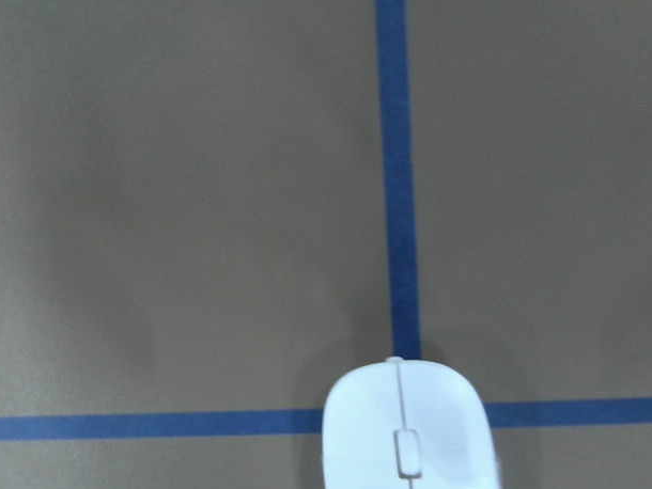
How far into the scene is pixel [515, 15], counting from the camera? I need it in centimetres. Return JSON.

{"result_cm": 16.9}

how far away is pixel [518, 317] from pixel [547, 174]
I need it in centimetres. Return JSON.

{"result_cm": 5.3}

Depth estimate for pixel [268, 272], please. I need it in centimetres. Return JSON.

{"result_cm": 18.5}

